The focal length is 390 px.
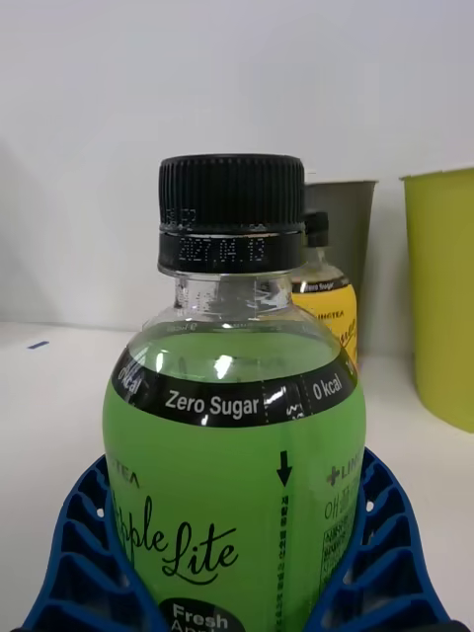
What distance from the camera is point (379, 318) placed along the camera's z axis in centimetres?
51.7

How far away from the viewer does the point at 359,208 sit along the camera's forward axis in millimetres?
365

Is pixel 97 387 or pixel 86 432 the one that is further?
pixel 97 387

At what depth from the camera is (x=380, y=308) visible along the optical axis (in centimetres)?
51.2

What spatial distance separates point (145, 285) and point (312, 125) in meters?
0.368

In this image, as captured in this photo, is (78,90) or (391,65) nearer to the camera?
(391,65)

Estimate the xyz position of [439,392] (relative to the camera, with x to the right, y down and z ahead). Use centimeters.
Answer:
(19.4, 7.2, 36.4)

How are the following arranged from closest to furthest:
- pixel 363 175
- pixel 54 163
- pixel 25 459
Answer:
pixel 25 459, pixel 363 175, pixel 54 163

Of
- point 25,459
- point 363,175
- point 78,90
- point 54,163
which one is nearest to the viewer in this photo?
point 25,459

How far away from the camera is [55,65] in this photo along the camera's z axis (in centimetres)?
58.4

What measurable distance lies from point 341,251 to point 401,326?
0.202 metres

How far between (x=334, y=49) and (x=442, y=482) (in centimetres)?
45.2

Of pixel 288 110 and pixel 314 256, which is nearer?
pixel 314 256

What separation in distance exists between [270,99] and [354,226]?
227 mm

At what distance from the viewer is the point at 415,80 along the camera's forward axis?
1.353ft

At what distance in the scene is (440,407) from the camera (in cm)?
36.7

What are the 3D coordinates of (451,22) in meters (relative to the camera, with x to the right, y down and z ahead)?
(0.220, -0.300, 0.392)

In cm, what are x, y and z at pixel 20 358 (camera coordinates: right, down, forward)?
(-35.1, 6.9, 62.7)

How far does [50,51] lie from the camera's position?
22.79 inches

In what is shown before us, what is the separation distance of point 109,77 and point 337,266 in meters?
0.451

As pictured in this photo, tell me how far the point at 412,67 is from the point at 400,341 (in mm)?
320

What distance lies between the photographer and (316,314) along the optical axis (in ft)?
0.718

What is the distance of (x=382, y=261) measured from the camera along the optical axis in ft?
1.607
